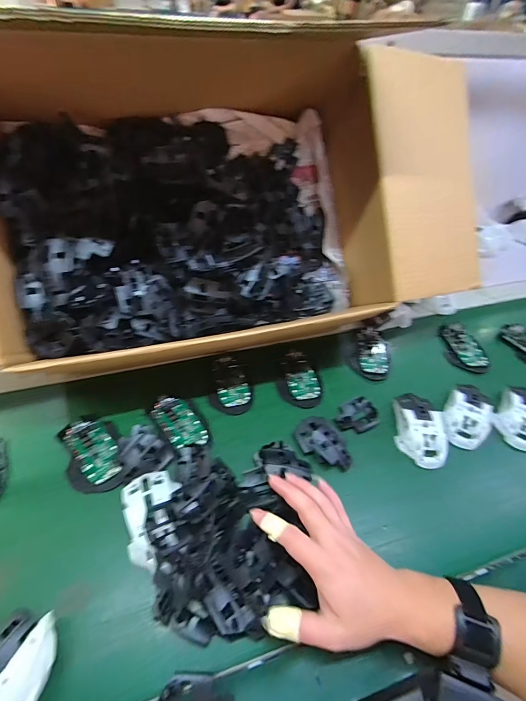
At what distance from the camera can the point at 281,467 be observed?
437 mm

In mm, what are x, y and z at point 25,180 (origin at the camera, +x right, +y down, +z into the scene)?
(-303, -218, 436)

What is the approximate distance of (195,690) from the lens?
0.31m

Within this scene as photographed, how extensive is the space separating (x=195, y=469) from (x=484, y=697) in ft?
1.13

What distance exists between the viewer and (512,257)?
86.7 cm

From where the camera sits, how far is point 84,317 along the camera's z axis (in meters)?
0.44

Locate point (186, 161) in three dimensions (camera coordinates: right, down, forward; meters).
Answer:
(-0.114, -0.283, 0.510)

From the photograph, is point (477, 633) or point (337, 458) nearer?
point (477, 633)

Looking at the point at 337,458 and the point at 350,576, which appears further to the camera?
the point at 337,458

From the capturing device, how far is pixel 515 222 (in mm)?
935

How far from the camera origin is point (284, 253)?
588 mm

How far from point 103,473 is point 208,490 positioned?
14.1cm

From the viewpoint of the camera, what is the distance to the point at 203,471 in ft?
1.41

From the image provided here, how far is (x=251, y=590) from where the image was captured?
35.0cm

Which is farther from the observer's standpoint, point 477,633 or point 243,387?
point 243,387

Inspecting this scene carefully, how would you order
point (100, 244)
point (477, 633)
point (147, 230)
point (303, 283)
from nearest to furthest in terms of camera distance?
point (477, 633), point (100, 244), point (147, 230), point (303, 283)

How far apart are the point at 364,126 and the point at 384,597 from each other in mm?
576

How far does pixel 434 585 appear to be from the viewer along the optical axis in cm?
33.1

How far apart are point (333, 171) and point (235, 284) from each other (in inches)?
10.42

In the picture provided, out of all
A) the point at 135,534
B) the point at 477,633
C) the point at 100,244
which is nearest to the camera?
the point at 477,633

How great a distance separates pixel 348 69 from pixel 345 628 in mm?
696

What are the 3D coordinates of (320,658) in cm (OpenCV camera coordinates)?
(5.7, 30.1, 33.4)

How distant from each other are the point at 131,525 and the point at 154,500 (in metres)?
0.03
